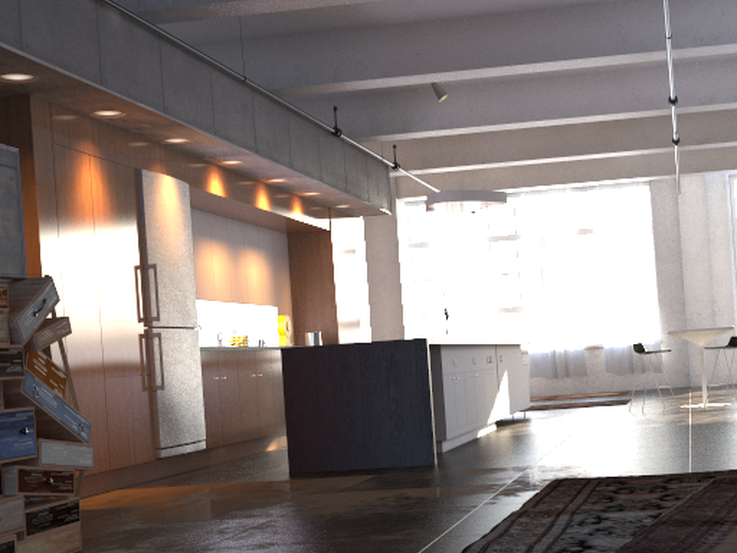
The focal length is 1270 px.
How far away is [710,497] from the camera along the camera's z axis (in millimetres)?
5957

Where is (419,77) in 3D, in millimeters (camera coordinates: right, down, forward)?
(492, -1879, 12205)

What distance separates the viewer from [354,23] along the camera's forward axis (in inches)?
478

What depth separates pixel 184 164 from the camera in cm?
1130

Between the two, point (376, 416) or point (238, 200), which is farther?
point (238, 200)

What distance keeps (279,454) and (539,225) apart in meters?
12.0

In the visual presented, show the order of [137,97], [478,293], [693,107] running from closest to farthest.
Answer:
1. [137,97]
2. [693,107]
3. [478,293]

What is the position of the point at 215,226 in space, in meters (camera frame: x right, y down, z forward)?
(-1.55, -0.50, 13.41)

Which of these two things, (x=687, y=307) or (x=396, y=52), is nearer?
(x=396, y=52)

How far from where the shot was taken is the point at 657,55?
38.5 feet

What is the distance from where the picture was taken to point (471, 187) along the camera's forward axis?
2074cm

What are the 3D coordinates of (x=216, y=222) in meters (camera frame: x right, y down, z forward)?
(-1.54, -0.55, 13.46)

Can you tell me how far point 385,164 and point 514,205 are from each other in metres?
7.37

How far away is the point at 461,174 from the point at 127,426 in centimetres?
1187

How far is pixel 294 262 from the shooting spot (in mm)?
15670

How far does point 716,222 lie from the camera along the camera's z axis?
2238 centimetres

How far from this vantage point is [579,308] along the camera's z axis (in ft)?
74.9

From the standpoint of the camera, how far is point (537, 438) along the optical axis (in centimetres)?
1161

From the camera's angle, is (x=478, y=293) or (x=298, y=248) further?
(x=478, y=293)

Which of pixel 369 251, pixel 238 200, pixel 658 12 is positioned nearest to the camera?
pixel 658 12

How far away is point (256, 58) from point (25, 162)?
13.6 ft

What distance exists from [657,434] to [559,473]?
3.14 metres

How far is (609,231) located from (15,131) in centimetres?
1553
